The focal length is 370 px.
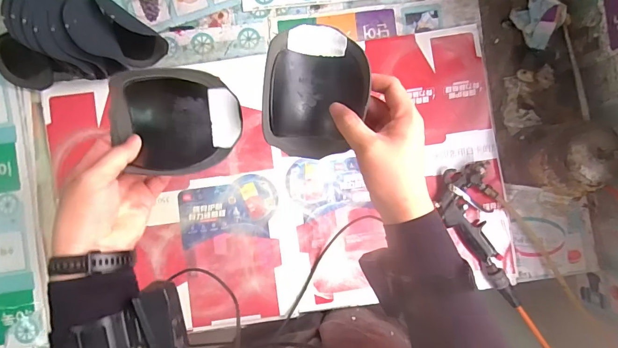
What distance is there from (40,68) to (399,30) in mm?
651

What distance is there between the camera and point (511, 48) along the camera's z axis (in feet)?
2.32

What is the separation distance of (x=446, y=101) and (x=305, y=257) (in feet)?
1.28

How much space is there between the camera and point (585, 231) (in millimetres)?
691

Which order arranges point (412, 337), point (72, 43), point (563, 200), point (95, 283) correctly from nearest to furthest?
point (95, 283) → point (412, 337) → point (72, 43) → point (563, 200)

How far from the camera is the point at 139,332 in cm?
32.6

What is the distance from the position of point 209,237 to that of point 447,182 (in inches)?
17.19

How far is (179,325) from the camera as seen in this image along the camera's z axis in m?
0.34

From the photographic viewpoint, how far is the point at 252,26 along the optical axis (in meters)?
0.69

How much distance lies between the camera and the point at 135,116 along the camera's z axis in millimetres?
392

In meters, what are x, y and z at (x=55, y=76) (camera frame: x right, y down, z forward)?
(-0.471, -0.180, 0.685)

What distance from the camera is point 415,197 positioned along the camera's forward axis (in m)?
0.34

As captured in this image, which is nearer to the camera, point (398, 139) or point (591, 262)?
point (398, 139)

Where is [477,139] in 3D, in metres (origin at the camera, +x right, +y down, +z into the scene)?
(0.312, -0.064, 0.680)

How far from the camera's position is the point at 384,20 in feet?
2.29

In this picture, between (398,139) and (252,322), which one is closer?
(398,139)

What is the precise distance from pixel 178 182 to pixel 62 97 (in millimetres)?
263

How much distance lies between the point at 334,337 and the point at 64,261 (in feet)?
1.17

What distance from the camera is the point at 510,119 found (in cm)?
68.2

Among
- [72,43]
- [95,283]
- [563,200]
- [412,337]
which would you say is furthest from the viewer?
[563,200]

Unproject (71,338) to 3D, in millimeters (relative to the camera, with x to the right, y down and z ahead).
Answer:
(-197, 137, 307)

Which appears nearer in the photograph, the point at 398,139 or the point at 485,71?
the point at 398,139

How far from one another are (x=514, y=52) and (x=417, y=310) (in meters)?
0.58
